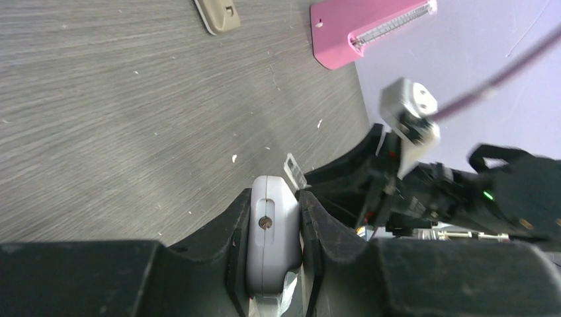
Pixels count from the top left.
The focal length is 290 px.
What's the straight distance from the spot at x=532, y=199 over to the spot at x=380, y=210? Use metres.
Roughly 0.118 m
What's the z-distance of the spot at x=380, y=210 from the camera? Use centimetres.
Roughly 28.4 cm
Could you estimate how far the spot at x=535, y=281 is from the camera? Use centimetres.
Roughly 3.1 cm
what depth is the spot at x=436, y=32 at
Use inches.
Roughly 24.6 in
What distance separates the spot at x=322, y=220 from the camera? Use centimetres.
Roughly 9.7 cm
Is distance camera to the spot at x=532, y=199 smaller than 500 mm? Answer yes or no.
Yes
